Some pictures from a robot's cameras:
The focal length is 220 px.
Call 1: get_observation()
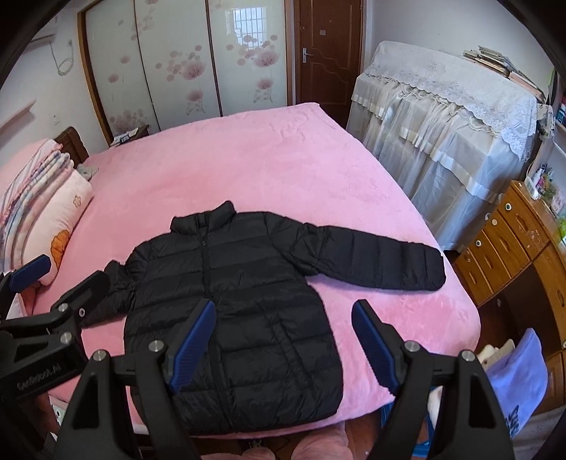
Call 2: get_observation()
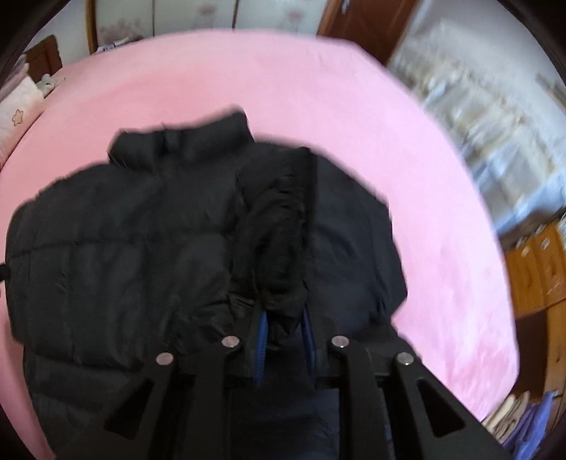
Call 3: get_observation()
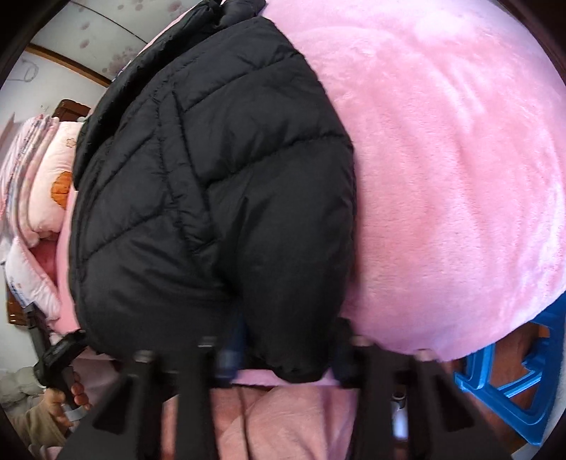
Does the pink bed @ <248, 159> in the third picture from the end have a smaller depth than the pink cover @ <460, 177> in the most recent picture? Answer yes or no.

no

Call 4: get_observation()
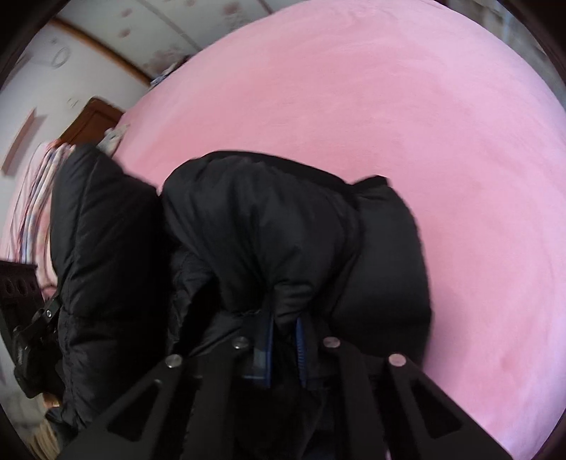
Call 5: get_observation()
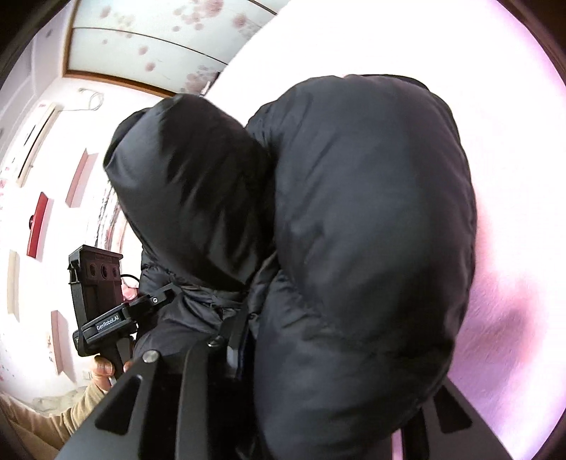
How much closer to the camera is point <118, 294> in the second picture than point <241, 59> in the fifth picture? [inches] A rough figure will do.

21 inches

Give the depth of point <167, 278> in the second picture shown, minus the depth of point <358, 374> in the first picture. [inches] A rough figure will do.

-8 inches

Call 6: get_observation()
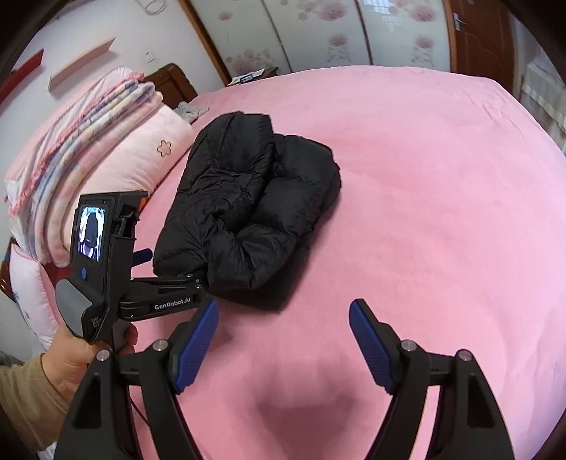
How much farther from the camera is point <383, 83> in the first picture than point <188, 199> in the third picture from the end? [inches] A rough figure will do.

41 inches

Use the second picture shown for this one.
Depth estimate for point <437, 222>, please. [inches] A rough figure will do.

12 inches

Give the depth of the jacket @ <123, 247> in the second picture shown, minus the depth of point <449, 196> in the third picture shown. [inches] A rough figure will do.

3 inches

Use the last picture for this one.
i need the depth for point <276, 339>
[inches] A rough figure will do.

10 inches

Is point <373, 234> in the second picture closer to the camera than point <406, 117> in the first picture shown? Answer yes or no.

yes

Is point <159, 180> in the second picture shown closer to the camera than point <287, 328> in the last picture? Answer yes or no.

yes

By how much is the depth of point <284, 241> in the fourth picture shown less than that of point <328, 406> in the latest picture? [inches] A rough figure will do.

3 inches

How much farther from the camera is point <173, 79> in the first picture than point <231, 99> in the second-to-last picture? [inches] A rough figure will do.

33 inches

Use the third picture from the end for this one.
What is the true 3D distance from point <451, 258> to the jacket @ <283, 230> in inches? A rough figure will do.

5 inches

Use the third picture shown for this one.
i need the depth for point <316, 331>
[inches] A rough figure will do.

3 inches

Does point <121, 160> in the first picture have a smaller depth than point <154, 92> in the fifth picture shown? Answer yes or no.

yes

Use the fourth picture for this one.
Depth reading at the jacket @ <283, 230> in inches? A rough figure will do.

4 inches

